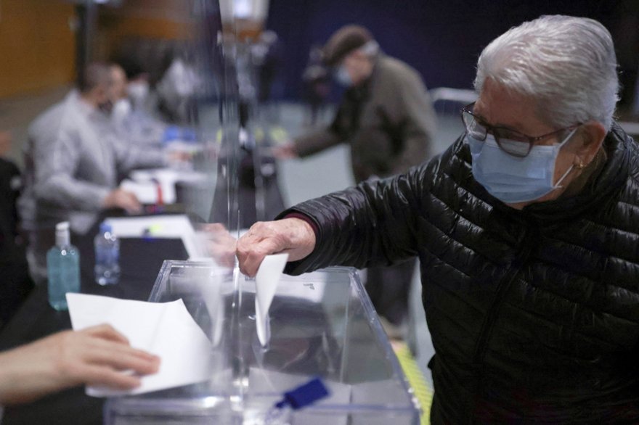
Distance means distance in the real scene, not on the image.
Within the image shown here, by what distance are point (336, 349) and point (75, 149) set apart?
203 centimetres

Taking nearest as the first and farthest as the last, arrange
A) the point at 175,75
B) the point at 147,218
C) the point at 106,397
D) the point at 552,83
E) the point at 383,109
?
the point at 106,397 → the point at 552,83 → the point at 147,218 → the point at 383,109 → the point at 175,75

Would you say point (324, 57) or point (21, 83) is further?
point (21, 83)

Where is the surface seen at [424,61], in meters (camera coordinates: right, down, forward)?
(1.16, -1.68, 6.45)

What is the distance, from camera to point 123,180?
291 centimetres

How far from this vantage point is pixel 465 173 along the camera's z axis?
1.04 m

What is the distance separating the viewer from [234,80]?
1.56 meters

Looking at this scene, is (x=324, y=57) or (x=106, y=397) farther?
(x=324, y=57)

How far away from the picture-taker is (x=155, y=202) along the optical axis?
254 cm

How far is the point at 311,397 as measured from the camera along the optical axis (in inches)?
25.2

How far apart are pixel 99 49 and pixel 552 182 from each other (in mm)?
5104

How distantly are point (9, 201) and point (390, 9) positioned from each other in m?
4.98

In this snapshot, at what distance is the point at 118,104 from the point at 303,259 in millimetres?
2670

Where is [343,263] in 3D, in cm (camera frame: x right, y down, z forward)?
(5, 10, 109)

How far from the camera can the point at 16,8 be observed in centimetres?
577

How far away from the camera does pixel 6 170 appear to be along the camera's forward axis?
2104mm

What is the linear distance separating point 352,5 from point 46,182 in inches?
221

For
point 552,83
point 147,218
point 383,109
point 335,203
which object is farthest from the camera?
point 383,109

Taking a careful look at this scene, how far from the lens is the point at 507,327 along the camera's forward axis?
95 cm

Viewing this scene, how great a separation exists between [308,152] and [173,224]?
3.70 ft

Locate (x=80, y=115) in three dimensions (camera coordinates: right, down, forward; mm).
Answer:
(-1055, -429, 2572)

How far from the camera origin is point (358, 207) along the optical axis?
3.61 feet

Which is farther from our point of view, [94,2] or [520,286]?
[94,2]
